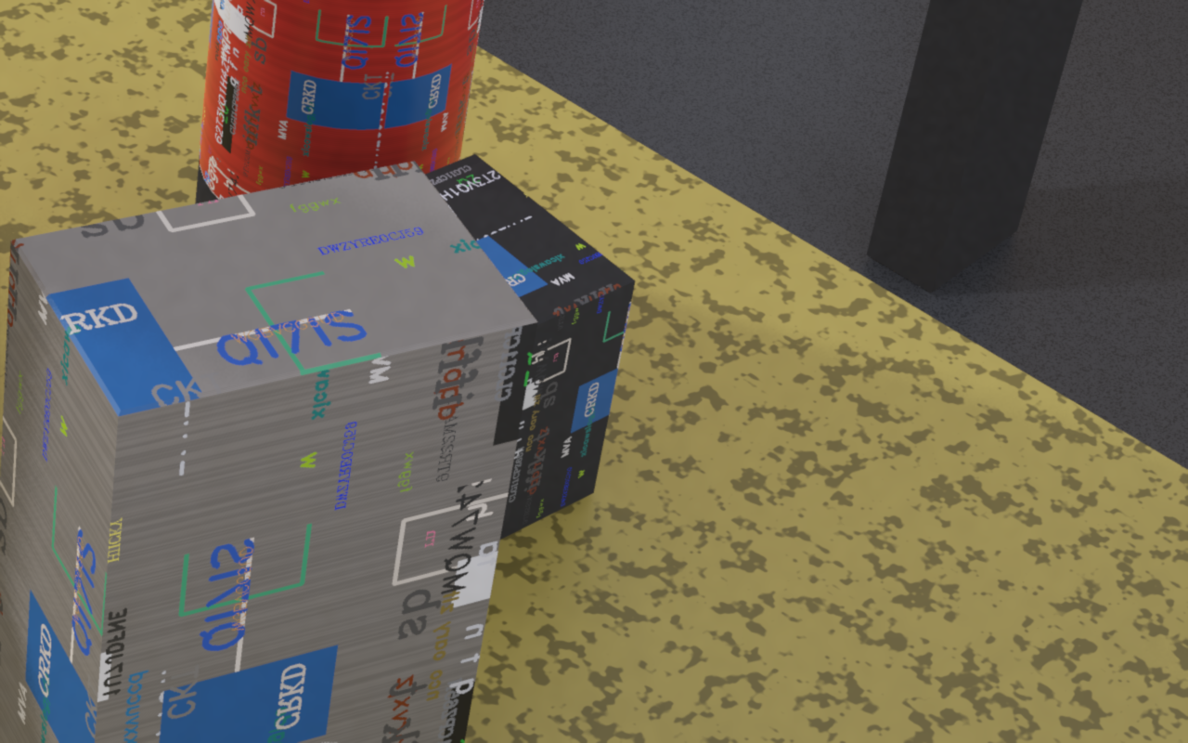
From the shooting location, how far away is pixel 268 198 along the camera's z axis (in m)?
0.732

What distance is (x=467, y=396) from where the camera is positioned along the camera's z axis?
71.8 cm

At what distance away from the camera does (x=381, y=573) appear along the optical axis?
741 mm

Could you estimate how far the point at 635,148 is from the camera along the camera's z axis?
1.075 meters

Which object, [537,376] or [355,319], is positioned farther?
[537,376]

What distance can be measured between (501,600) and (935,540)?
132 millimetres

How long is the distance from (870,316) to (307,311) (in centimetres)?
35.2

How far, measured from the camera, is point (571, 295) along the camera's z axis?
0.881 metres

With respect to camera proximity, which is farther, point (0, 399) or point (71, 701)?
point (0, 399)

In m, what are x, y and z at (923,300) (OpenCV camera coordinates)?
(0.256, -0.055, 2.579)

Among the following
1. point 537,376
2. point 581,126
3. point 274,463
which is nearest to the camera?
point 274,463

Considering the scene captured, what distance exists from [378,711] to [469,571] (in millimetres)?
43

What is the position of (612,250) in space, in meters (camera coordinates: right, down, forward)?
(0.006, -0.038, 1.031)

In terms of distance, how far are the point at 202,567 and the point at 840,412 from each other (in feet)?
1.043

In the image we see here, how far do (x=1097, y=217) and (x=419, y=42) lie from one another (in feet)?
6.065

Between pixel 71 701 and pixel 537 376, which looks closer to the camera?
pixel 71 701

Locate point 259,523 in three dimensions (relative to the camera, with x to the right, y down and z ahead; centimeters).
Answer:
(-7.2, 3.3, 71.1)

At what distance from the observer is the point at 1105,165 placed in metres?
2.760

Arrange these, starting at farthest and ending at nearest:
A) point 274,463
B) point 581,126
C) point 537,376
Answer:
point 581,126, point 537,376, point 274,463

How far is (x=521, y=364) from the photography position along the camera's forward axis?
2.361 ft

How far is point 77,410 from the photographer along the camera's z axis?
69.3 cm

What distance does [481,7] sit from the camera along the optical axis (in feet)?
3.055

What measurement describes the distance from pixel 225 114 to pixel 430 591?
0.757 ft
